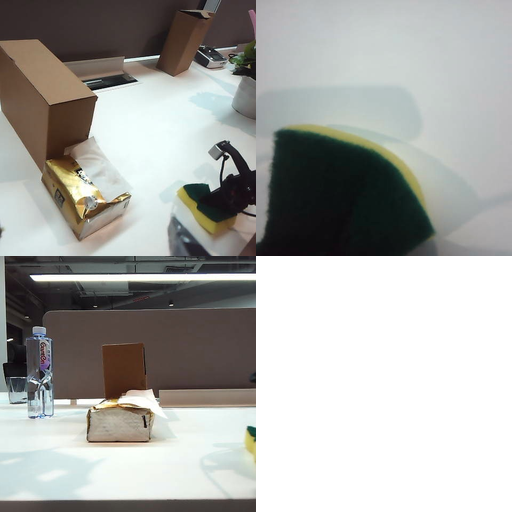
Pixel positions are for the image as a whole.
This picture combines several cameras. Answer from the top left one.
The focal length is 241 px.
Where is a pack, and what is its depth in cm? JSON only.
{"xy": [87, 198], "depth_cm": 38.2}
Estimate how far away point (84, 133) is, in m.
0.458
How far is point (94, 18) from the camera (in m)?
0.772
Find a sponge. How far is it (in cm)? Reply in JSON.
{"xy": [201, 211], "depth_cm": 47.3}
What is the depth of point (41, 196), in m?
0.437
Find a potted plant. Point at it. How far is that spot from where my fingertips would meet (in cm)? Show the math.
Where the fingertips would meet: at (83, 225), depth ≈ 9.5 cm
Potted plant: at (255, 80), depth ≈ 80.8 cm
Ahead = object depth - fingertip depth = 80.8 - 9.5 = 71.3 cm
Right of the fingertips ≈ 50.1 cm
Down from the fingertips ≈ -19.9 cm
Distance = √(ahead² + right² + down²) = √(71.3² + 50.1² + (-19.9)²) = 89.4 cm
